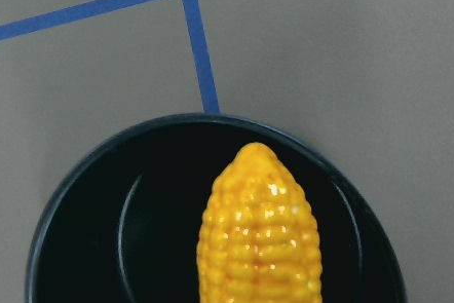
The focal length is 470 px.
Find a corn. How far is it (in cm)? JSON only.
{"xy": [260, 268], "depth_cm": 15.6}
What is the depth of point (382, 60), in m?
0.279
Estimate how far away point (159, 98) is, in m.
0.306
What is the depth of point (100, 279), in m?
0.279
